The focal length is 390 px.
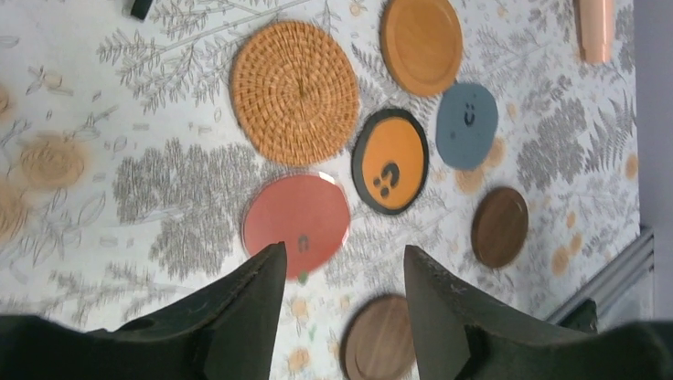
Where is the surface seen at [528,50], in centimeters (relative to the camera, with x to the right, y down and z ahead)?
(20.7, -15.0, 41.9)

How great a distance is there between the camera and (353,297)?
12.89 inches

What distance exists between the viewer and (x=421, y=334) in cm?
10.9

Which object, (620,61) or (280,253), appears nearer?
(280,253)

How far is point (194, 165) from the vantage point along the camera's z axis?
0.830 feet

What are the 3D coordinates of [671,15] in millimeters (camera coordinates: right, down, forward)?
(454, -237, 520)

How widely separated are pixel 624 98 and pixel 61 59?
2.118 ft

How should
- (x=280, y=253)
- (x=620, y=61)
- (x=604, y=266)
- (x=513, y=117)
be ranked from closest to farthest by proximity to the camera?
1. (x=280, y=253)
2. (x=513, y=117)
3. (x=620, y=61)
4. (x=604, y=266)

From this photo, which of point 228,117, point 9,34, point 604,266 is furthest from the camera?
point 604,266

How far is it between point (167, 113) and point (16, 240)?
104 millimetres

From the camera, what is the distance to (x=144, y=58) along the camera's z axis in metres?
0.234

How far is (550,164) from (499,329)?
18.04 inches

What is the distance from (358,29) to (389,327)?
251 millimetres

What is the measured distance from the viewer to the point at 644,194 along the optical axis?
2.027 ft

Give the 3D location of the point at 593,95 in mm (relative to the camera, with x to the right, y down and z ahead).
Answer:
(334, -123, 498)

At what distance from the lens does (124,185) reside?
234 millimetres

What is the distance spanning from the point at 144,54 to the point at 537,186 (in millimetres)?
417

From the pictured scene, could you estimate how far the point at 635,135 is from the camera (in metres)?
0.575

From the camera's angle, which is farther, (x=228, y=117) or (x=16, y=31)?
(x=228, y=117)

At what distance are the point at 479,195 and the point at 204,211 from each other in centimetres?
27.3

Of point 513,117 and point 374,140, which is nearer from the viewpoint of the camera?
point 374,140

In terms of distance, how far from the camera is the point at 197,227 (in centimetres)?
25.7

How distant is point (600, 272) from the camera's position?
1.836 ft
